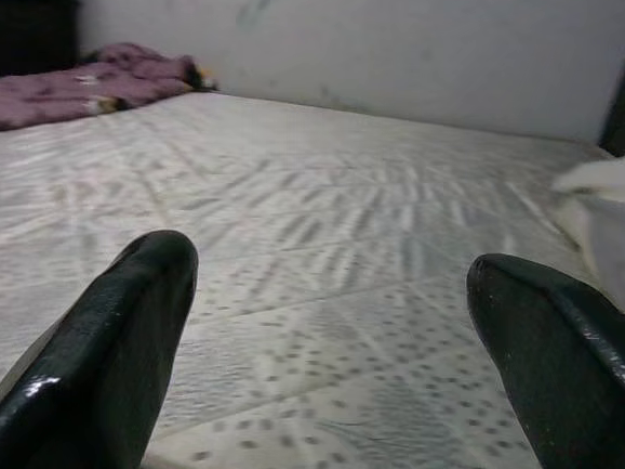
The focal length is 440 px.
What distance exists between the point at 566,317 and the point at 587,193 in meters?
0.593

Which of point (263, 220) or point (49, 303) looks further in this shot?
point (263, 220)

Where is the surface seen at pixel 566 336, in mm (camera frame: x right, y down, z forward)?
(40, 16, 69)

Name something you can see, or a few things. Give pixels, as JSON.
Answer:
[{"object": "pale wall", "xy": [370, 29]}, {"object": "crumpled purple blanket", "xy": [56, 83]}]

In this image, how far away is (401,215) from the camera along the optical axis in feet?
2.125

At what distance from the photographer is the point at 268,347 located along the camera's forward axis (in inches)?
13.84

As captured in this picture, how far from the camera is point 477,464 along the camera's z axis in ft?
0.900

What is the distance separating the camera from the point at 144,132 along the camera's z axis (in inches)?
37.22

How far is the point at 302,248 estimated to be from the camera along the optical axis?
51.4 centimetres

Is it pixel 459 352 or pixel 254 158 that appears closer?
pixel 459 352

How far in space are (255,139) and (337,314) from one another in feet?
2.178

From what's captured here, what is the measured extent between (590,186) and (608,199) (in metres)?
0.056

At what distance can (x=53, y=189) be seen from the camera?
0.609 m

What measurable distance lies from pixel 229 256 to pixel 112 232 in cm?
14.5

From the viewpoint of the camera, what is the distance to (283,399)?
0.303 meters

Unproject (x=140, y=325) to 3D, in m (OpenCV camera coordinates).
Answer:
(-0.027, 0.014, 0.068)

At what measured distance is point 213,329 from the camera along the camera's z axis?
0.362m

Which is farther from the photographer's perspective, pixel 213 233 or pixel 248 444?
pixel 213 233
